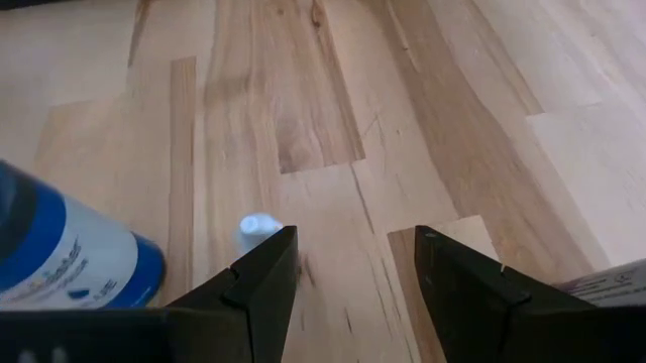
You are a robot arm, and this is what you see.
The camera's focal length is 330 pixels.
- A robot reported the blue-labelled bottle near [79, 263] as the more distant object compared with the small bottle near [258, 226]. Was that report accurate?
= no
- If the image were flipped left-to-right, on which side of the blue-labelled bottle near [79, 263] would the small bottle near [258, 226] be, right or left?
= left
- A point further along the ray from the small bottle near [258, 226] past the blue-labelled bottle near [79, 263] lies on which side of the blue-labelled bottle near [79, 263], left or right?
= left
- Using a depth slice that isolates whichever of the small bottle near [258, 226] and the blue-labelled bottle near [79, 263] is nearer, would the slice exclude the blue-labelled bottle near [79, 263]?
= no
